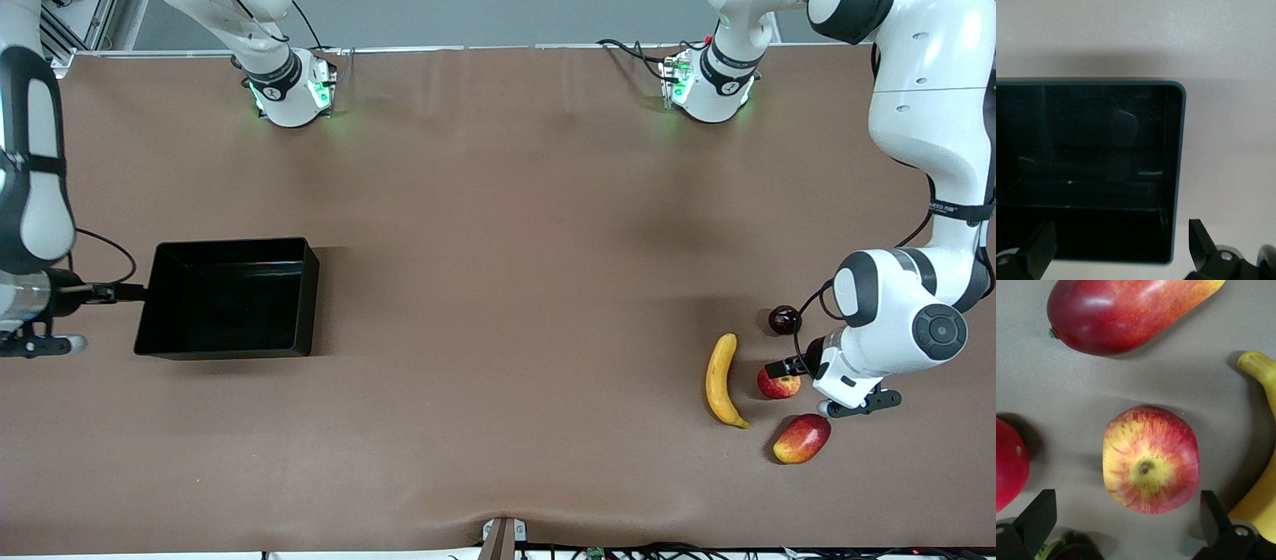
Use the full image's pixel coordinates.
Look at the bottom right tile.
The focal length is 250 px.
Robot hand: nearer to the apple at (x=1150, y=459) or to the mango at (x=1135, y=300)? apple
